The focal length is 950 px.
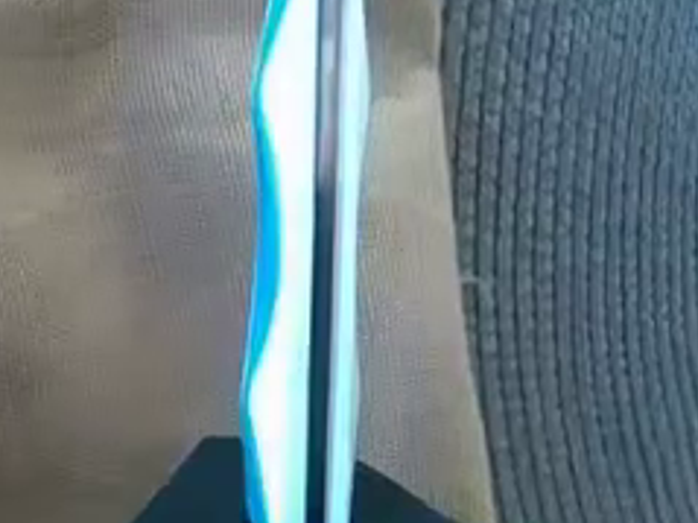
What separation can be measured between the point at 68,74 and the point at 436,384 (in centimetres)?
7.3

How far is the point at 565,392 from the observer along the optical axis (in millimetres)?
180

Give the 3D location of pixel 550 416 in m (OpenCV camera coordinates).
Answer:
(0.035, 0.028, 0.178)

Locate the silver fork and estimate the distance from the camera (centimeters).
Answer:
[302,369], 8.2 centimeters

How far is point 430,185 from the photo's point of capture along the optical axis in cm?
13.9

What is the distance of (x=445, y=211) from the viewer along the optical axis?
0.143 m

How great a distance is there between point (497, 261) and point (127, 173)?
76mm

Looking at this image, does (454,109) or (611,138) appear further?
(611,138)

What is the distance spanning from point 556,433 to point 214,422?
0.282 ft

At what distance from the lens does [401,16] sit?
13.2 centimetres

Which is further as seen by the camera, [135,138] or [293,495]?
[135,138]

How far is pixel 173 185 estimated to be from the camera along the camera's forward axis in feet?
0.346

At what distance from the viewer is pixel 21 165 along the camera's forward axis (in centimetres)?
9.5

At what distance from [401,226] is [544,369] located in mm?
53

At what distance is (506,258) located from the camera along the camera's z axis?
0.536 ft

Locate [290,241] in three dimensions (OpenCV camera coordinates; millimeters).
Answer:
(-5, -2, 83)

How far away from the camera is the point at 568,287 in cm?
17.7

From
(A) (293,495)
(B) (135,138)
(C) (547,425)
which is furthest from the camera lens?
(C) (547,425)
